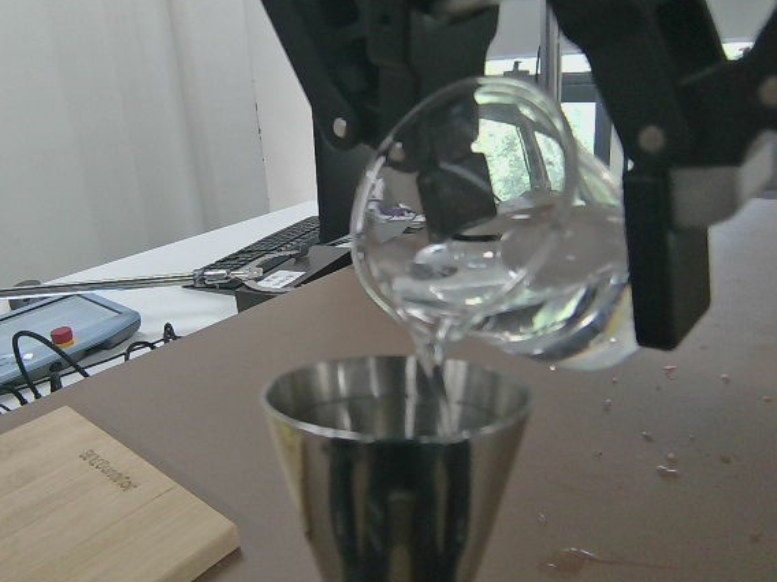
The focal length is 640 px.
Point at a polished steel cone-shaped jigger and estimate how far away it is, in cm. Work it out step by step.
Pixel: (396, 496)
Edge pixels: (287, 479), (506, 479)
Span in pixels = 506 − 287 = 219 px
Actual span ≈ 3.5 cm
Depth = focal length × actual span ÷ span in pixels = 640 × 3.5 ÷ 219 = 10.2 cm
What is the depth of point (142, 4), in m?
2.359
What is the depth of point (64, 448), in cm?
48.3
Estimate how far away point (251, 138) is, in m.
2.358
